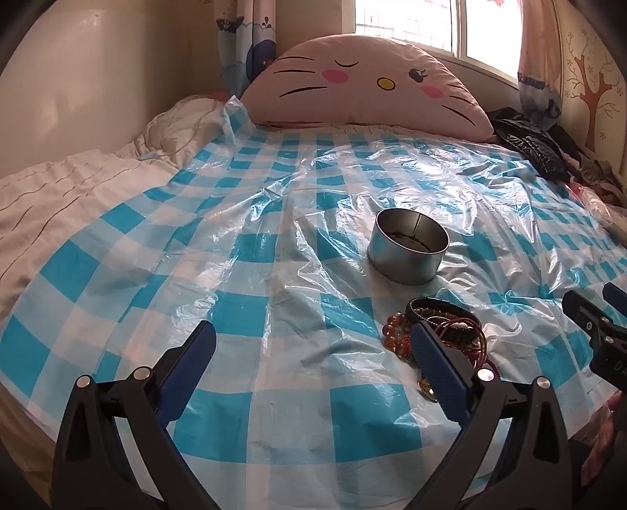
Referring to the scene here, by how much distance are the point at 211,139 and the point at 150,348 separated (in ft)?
2.02

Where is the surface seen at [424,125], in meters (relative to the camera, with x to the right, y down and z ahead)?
(0.448, -0.514, 0.779)

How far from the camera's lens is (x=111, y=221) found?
0.22 m

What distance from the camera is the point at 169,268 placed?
232 millimetres

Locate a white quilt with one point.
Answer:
(59, 188)

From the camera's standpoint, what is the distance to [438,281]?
0.900ft

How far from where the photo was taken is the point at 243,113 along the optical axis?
2.203ft

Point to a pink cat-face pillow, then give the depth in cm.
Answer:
(365,86), 74.2 cm

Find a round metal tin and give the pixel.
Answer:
[408,245]

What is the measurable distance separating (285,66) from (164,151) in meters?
0.56

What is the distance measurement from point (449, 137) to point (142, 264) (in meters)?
1.06

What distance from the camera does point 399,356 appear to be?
0.615 ft

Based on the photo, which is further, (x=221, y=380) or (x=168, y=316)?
(x=168, y=316)

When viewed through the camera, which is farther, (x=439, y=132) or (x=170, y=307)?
(x=439, y=132)

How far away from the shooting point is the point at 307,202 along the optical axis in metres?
0.39

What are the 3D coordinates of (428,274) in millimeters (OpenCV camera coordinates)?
(140, 22, 264)

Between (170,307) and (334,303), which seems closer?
(170,307)

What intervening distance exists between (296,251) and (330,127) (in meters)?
0.73

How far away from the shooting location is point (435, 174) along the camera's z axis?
0.51 metres

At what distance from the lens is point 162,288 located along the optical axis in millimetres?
208
